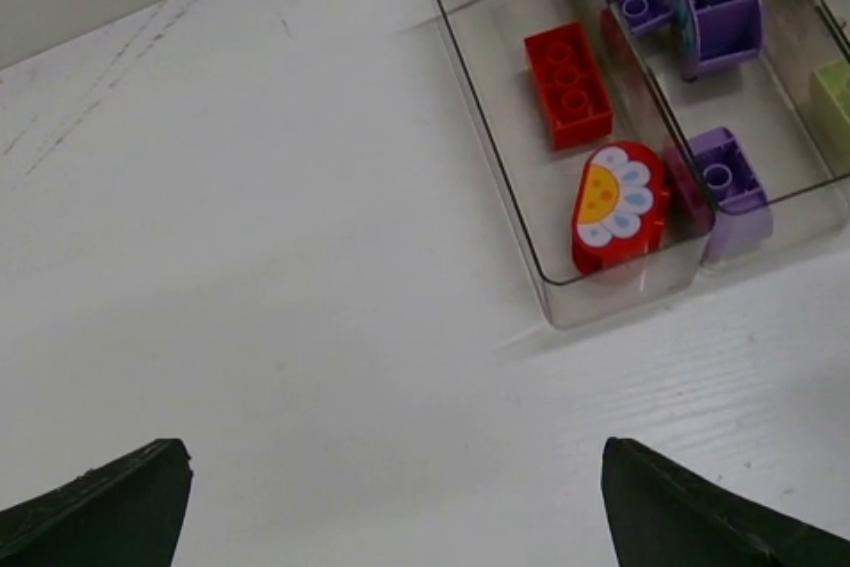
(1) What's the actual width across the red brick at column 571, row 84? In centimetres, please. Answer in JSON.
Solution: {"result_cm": 3.4}
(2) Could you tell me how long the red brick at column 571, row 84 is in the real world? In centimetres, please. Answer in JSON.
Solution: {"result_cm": 6.9}
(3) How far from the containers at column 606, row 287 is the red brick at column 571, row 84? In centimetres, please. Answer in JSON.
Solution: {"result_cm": 12.6}
